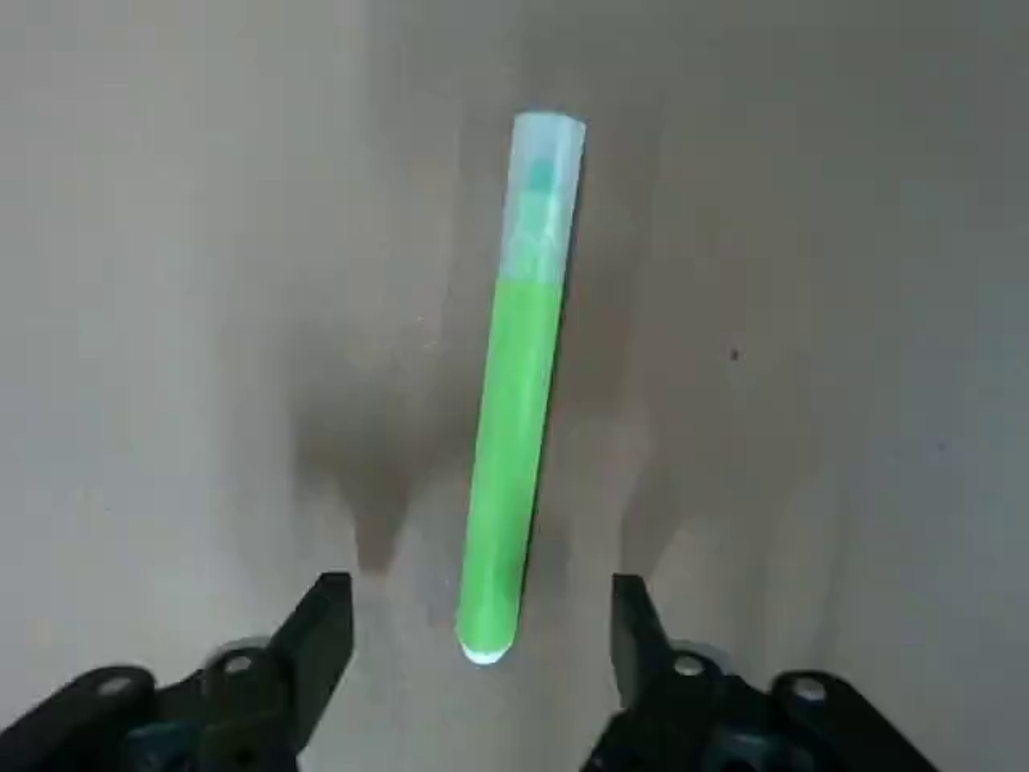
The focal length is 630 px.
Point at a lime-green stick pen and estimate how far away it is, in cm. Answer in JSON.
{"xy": [549, 140], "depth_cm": 13.1}
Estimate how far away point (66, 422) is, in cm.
15.9
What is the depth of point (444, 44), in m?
0.133
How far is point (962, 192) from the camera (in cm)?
13.6
